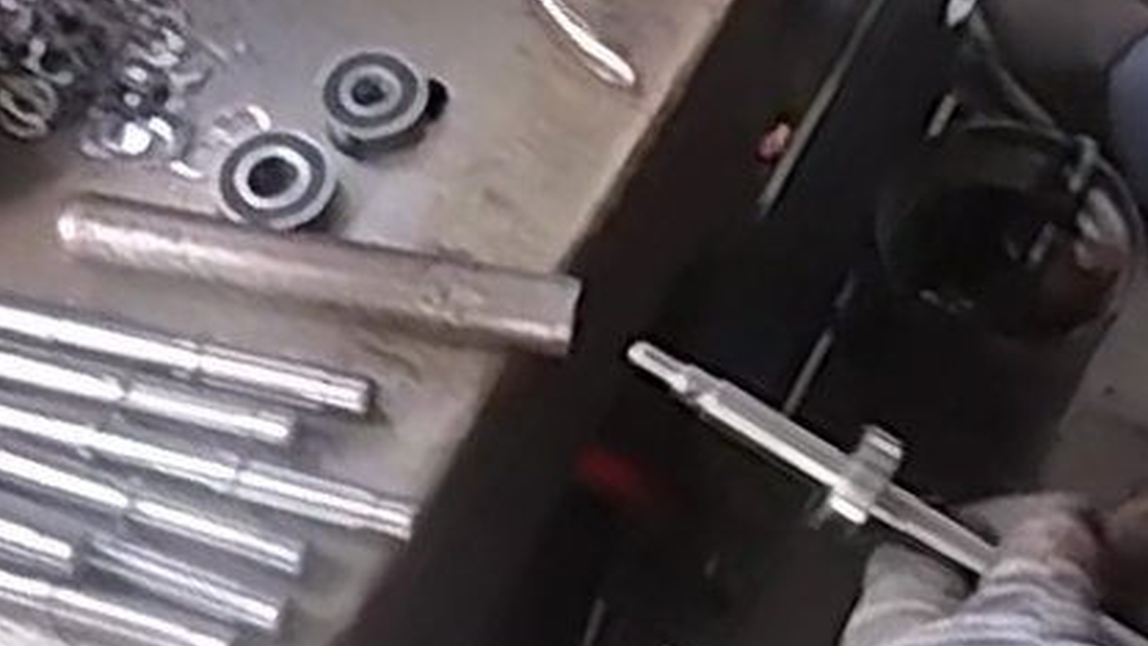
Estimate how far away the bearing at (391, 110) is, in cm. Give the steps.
Edges: (320, 98), (446, 98)
Actual size ≈ 3.6 cm
Apparent size = 446 - 320 = 126 px
Focal length ≈ 1820 px
Distance from the camera = focal length · actual size / apparent size = 1820 · 3.6 / 126 = 52.0 cm
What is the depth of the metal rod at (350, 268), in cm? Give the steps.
Edges: (56, 228), (575, 321)
Actual size ≈ 14.1 cm
Apparent size = √((575 - 56)² + (321 - 228)²) = 527 px
Distance from the camera = focal length · actual size / apparent size = 1820 · 14.1 / 527 = 48.7 cm
